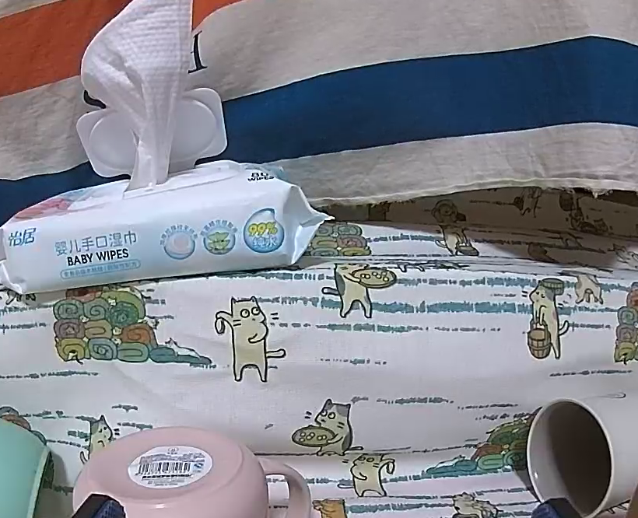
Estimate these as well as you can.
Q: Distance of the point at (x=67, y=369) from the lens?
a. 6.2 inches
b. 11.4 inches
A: b.
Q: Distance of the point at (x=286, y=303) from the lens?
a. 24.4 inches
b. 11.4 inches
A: b.
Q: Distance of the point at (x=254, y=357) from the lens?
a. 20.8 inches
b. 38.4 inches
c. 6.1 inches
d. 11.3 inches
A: d.
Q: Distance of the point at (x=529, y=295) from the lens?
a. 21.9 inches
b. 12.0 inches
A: b.
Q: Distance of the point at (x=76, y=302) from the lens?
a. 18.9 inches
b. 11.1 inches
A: b.
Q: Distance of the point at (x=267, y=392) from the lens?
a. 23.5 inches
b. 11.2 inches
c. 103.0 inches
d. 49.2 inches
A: b.
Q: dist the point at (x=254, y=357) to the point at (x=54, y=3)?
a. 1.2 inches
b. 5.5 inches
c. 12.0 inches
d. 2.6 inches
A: c.
